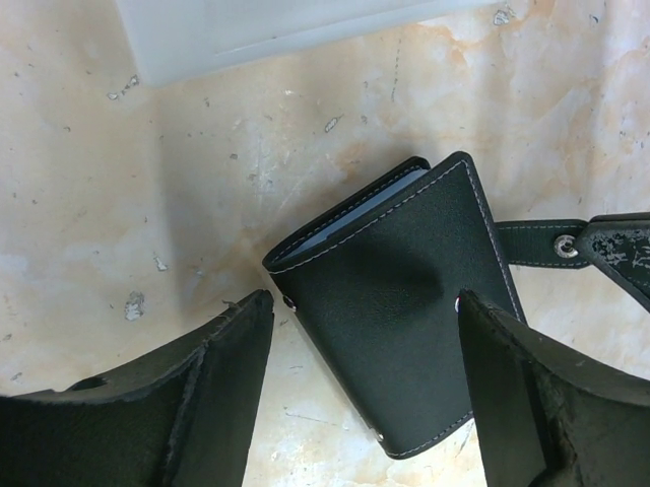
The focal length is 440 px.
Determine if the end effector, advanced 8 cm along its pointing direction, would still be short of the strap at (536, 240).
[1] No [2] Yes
1
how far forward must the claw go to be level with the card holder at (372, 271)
0.6 cm
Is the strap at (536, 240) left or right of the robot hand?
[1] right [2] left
1
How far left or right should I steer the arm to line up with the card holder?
0.3 cm to the right
